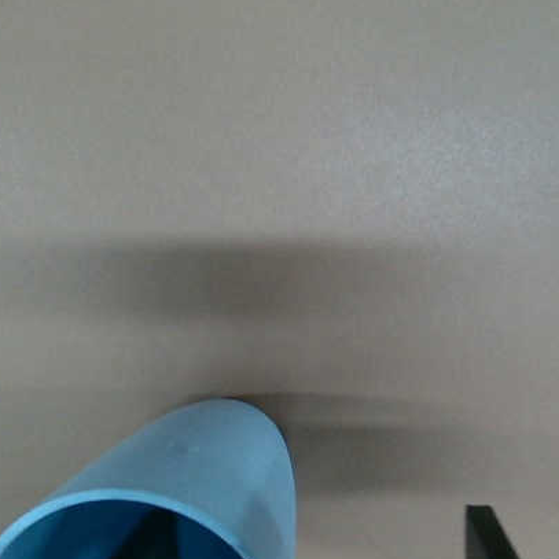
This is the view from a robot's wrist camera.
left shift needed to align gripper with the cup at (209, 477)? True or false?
True
